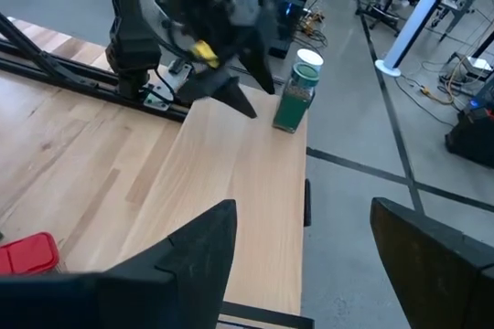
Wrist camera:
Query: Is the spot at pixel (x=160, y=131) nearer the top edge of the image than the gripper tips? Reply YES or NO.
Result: YES.
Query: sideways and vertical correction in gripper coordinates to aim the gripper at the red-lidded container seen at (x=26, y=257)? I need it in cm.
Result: left: 28.9 / down: 15.9
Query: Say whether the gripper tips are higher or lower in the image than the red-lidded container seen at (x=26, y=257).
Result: Higher.
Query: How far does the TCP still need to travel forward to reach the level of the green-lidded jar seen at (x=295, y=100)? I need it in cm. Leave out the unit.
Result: 37.6
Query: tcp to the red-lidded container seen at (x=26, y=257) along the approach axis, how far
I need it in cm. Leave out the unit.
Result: 17.5
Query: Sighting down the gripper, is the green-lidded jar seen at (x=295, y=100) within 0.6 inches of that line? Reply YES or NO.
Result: NO.
